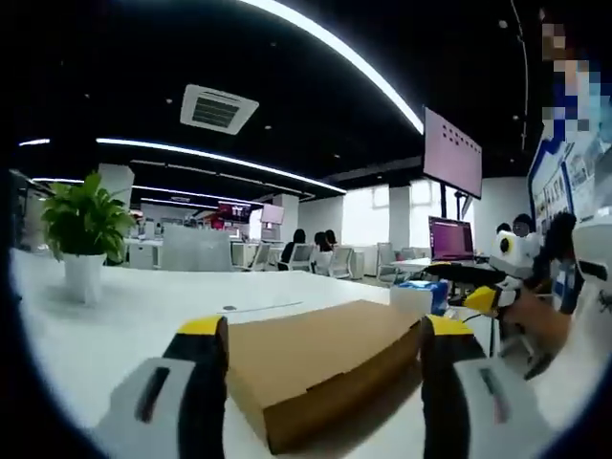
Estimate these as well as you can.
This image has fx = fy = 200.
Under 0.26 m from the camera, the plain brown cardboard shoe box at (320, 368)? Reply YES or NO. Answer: YES
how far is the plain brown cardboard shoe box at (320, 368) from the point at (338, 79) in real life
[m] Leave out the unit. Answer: 2.57
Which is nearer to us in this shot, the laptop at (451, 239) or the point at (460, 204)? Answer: laptop at (451, 239)
